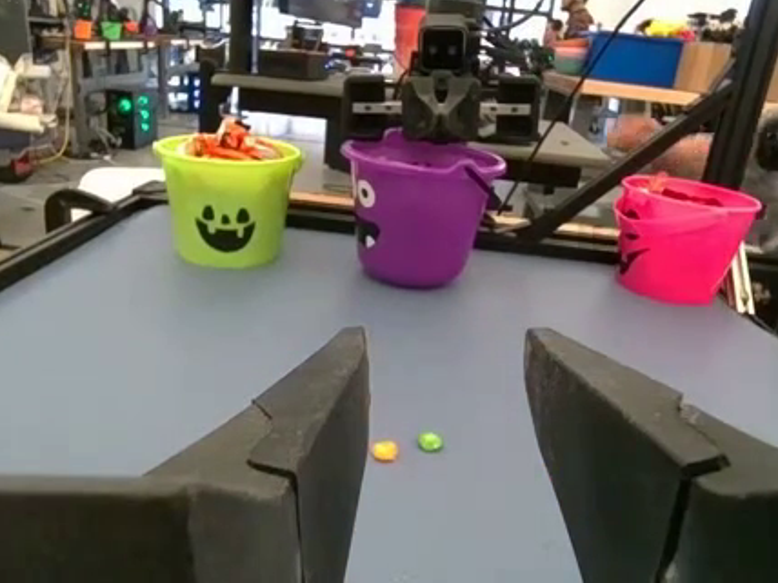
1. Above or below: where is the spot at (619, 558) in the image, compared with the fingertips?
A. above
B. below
B
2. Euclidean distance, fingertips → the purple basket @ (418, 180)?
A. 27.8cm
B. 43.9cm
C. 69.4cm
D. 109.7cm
B
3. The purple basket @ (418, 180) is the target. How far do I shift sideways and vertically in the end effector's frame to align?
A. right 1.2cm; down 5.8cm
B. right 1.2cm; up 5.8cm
A
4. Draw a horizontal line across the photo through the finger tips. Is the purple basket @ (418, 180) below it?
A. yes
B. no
B
